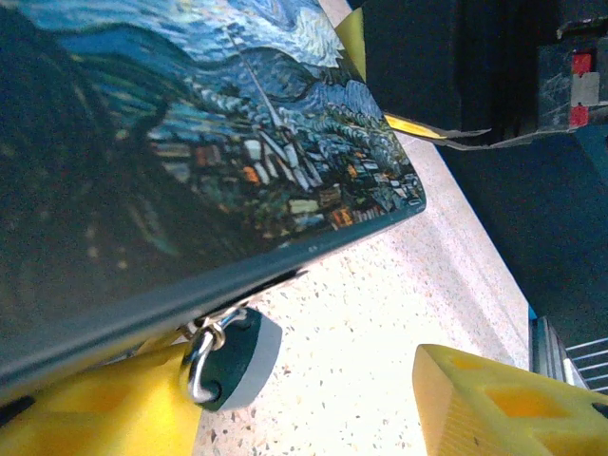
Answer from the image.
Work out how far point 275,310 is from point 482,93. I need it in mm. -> I get 114 mm.
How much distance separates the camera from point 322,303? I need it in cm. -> The depth is 18.0 cm.
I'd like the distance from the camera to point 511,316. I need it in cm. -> Roughly 43.9 cm from the viewpoint.
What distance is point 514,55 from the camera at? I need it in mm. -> I'd estimate 120 mm.
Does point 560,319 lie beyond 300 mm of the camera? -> Yes
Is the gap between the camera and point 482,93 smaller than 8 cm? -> No
